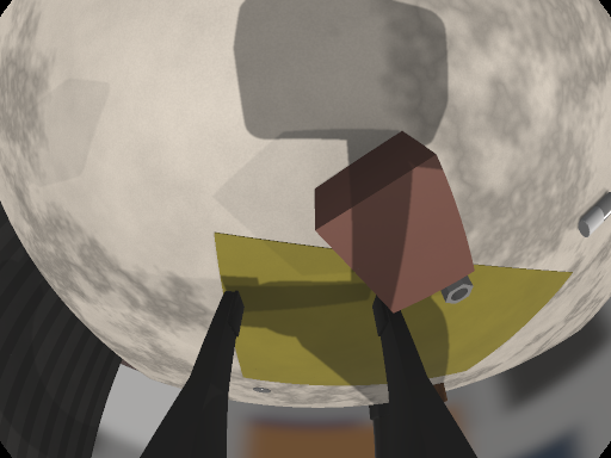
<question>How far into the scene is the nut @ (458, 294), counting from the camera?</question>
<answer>About 11.0 cm.</answer>
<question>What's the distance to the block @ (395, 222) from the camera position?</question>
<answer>About 5.9 cm.</answer>
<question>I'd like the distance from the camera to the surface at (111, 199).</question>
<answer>About 8.5 cm.</answer>
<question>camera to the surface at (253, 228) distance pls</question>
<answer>About 9.3 cm.</answer>
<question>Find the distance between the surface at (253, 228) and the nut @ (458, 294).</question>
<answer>About 11.7 cm.</answer>
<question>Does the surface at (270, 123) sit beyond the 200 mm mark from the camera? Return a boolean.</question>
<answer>False</answer>
